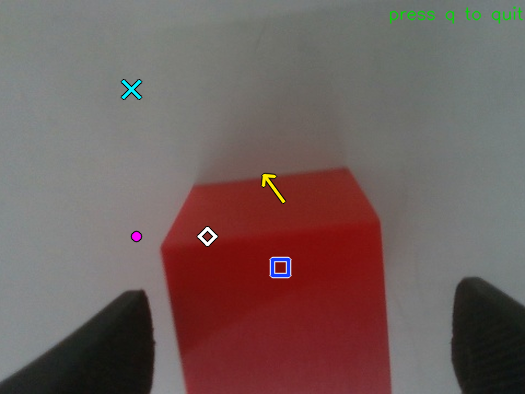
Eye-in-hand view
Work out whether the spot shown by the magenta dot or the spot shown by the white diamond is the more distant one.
spot shown by the magenta dot
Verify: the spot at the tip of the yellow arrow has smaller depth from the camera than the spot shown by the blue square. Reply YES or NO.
NO
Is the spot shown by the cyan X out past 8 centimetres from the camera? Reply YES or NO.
YES
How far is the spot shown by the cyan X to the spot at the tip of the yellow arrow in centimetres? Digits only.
4.9
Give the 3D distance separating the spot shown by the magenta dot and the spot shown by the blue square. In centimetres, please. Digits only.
7.3
